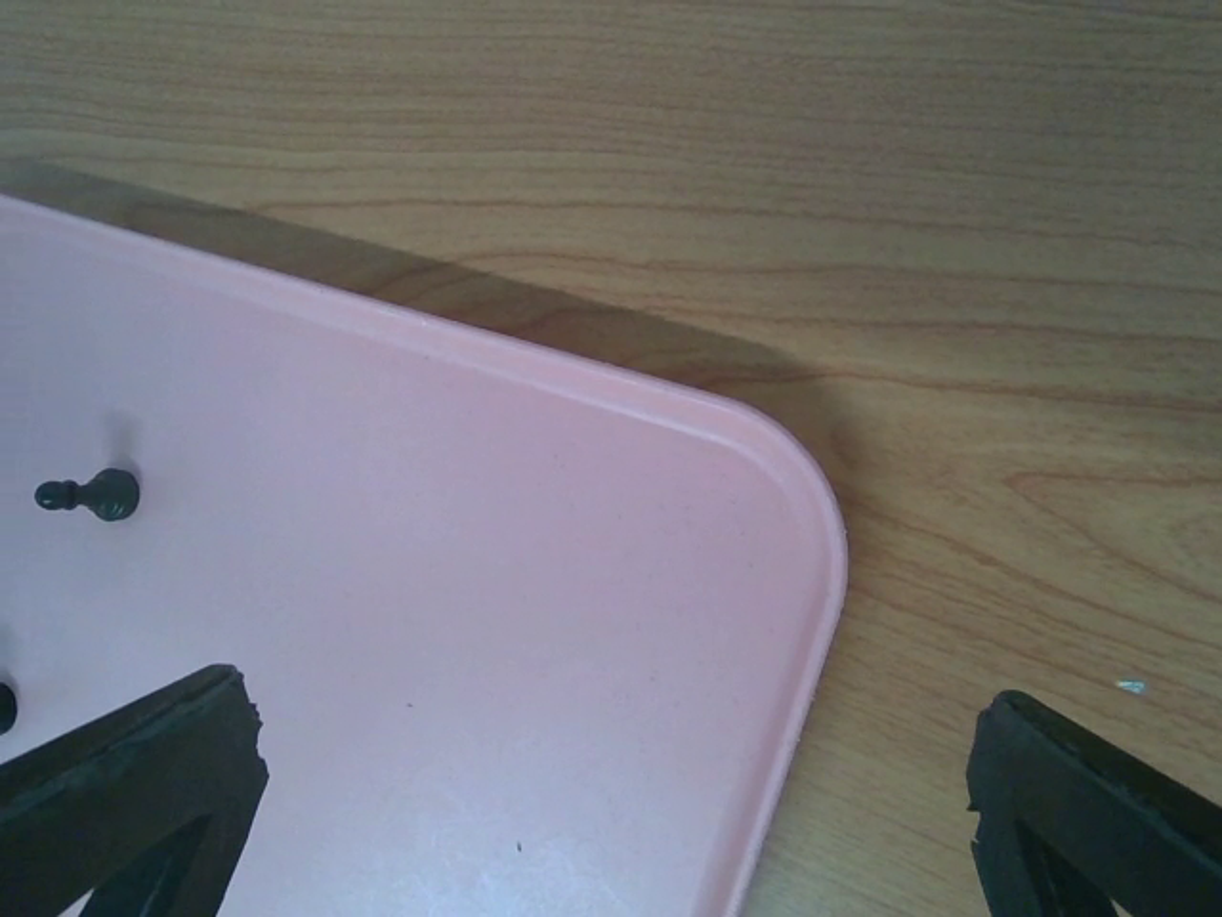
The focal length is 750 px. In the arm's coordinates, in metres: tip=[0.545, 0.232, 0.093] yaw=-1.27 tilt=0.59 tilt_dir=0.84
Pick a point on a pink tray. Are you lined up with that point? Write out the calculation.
Pink tray: pixel (520, 587)
Where the gripper would land: (731, 626)
Offset right in the image ≈ -0.052 m
Offset up in the image ≈ 0.006 m
Image right, in the arm's axes = (cos(yaw), sin(yaw)) = (cos(-1.27), sin(-1.27)) = (0.296, -0.955)
Image up, in the arm's axes = (-sin(yaw), cos(yaw)) = (0.955, 0.296)
Move = offset right × image right + offset up × image up = -0.052 × (0.296, -0.955) + 0.006 × (0.955, 0.296) = (-0.010, 0.051) m
Goal = tip + move = (0.545, 0.232) + (-0.010, 0.051) = (0.535, 0.283) m
Length of the move = √((-0.010)² + 0.051²) = 0.052 m
Lined up (within 0.02 m)? 0.052 ≥ 0.02, so no
